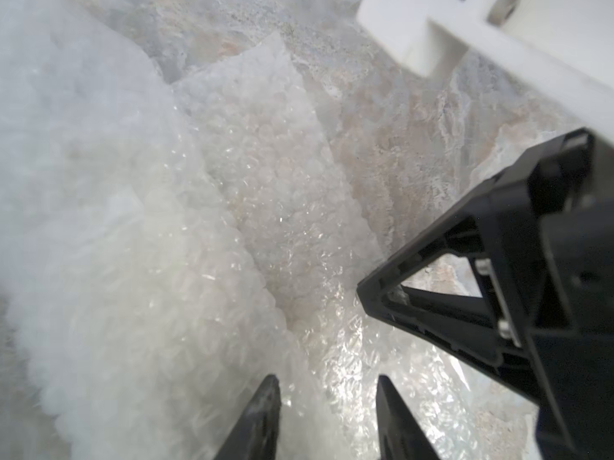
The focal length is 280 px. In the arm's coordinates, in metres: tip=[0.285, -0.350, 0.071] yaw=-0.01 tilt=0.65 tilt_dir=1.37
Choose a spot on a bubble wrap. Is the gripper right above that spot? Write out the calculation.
Bubble wrap: pixel (309, 239)
Going straight down, the gripper lands at: (313, 347)
Offset right in the picture ≈ -0.003 m
Offset up in the picture ≈ 0.052 m
Picture right, in the arm's axes = (cos(yaw), sin(yaw)) = (cos(-0.01), sin(-0.01)) = (1.000, -0.010)
Picture up, in the arm's axes = (-sin(yaw), cos(yaw)) = (0.010, 1.000)
Move = offset right × picture right + offset up × picture up = -0.003 × (1.000, -0.010) + 0.052 × (0.010, 1.000) = (-0.002, 0.052) m
Goal = tip + move = (0.285, -0.350) + (-0.002, 0.052) = (0.283, -0.298) m
Length of the move = √((-0.002)² + 0.052²) = 0.052 m
Lined up (within 0.02 m)? 0.052 ≥ 0.02, so no
